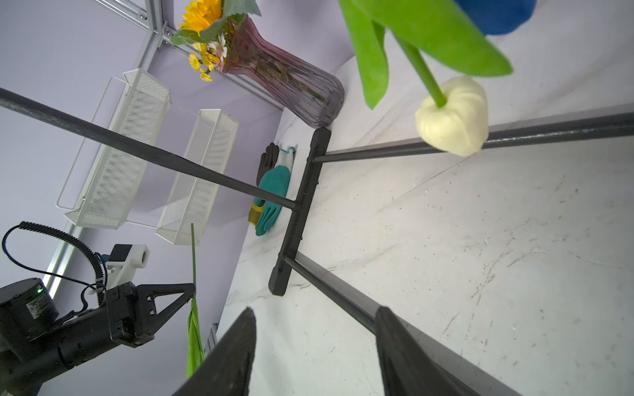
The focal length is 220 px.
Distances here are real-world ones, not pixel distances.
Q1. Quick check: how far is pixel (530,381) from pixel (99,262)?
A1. 516mm.

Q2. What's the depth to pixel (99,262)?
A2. 347mm.

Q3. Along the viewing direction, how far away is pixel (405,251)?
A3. 240mm.

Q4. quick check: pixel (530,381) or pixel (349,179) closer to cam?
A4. Pixel (530,381).

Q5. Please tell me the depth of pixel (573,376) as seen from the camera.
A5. 131mm.

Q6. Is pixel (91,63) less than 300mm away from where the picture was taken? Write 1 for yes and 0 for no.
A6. 0

